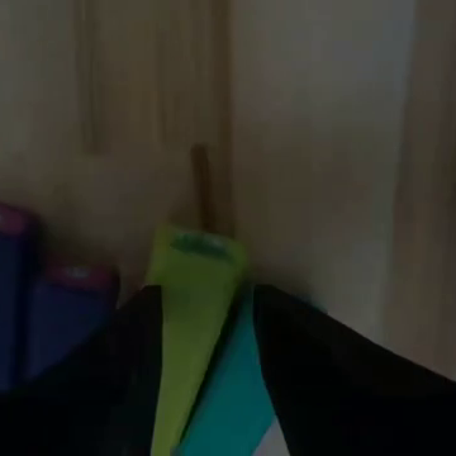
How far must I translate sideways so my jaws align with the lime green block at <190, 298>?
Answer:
For the fingers to line up with the lime green block at <190, 298>, the hand should shift 0.2 inches to the left.
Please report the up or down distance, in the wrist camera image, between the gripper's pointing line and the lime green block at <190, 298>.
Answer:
Viewed through the wrist-mounted camera, the lime green block at <190, 298> is displaced vertically from the gripper's boresight by 0.1 inches up.
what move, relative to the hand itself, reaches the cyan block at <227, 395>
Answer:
The end effector reaches the cyan block at <227, 395> with its fingertips after moving 0.2 inches to the right, 1.1 inches down and 0.1 inches back.
